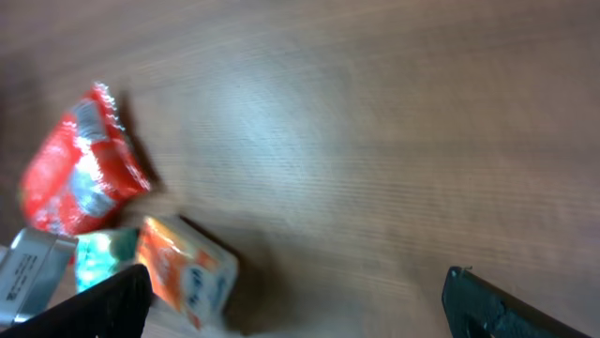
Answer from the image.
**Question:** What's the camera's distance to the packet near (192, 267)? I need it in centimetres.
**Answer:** 20.2

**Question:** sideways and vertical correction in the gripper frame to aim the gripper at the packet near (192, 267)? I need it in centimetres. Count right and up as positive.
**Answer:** -7.0, -7.3

